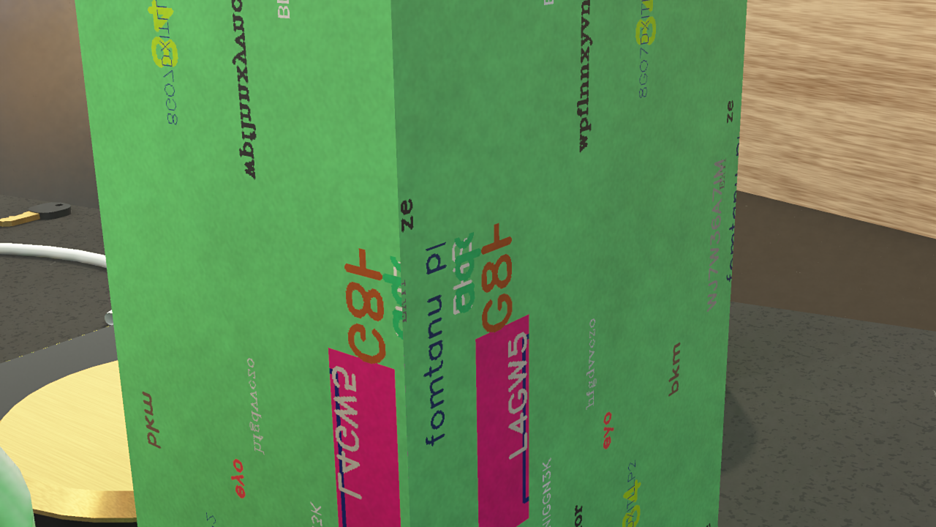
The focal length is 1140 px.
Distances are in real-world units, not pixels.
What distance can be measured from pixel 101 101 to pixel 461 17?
0.213 feet

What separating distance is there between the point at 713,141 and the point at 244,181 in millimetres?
87

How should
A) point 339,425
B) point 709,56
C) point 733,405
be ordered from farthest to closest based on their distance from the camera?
point 733,405 > point 709,56 > point 339,425

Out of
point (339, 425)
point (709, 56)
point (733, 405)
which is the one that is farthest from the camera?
point (733, 405)

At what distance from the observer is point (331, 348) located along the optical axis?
0.16m

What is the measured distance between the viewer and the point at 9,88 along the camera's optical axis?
9.324ft

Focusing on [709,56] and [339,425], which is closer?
[339,425]

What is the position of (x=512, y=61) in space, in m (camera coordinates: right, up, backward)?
(0.006, 0.027, -0.153)

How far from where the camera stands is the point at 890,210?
2.84m

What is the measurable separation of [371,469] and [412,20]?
6.1 centimetres

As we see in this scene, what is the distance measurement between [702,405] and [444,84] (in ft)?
0.33

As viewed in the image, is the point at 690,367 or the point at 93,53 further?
the point at 690,367

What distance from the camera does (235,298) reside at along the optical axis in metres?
0.17

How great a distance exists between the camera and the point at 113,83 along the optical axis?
173 millimetres

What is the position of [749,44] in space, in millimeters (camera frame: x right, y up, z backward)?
(761, 593, -3097)

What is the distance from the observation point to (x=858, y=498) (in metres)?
0.30

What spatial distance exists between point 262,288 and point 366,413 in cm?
2.4

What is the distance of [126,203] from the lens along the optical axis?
7.03 inches

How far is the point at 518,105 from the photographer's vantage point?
15.6 centimetres

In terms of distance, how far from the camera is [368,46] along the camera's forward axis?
0.450ft

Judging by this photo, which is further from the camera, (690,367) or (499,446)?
(690,367)

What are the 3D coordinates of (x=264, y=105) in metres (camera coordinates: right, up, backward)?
(-0.027, 0.021, -0.152)

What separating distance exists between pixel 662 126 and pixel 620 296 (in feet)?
0.09
